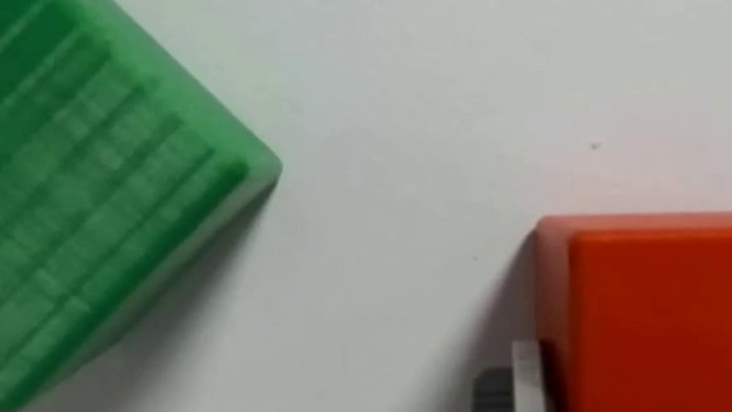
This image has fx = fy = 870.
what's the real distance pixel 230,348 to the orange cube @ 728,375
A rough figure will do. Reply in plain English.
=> Just about 10 centimeters.
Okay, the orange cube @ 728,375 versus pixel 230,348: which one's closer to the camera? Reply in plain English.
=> That's the orange cube @ 728,375.
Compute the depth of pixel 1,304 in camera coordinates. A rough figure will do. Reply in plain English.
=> It's roughly 13 centimeters from the lens.
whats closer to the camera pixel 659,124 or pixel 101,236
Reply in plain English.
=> That's pixel 101,236.
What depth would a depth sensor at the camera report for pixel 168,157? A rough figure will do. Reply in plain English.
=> Roughly 13 centimeters from the viewpoint.
